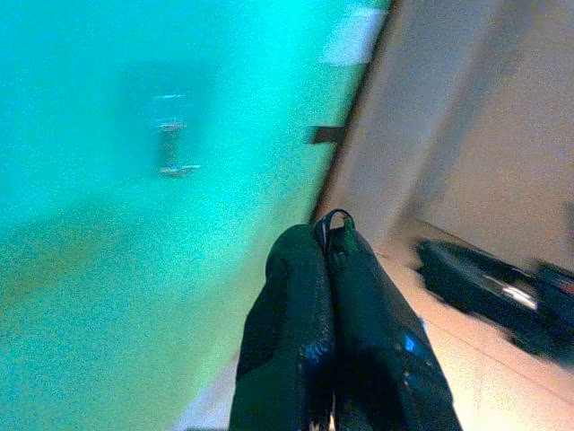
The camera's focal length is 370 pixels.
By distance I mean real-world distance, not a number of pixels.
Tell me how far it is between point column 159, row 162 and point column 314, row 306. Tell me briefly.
The distance is about 13.3 centimeters.

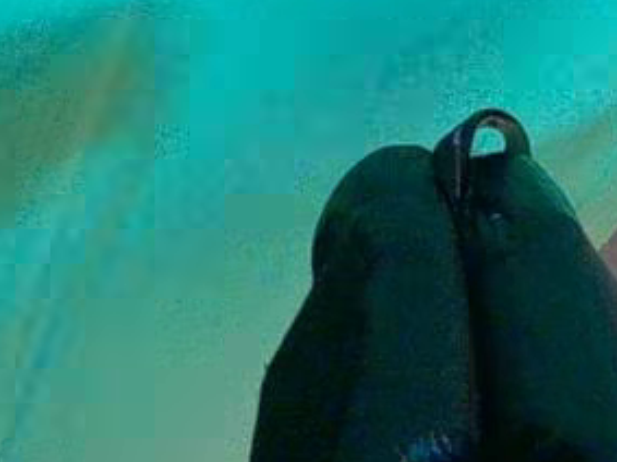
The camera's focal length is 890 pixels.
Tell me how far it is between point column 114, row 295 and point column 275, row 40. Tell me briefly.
The distance is about 6.8 centimeters.

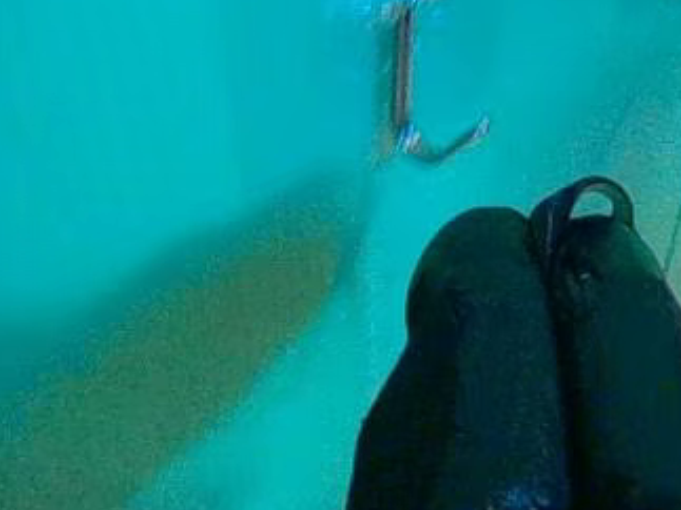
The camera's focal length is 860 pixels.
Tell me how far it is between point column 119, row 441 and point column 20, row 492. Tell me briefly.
The distance is about 1.3 centimeters.

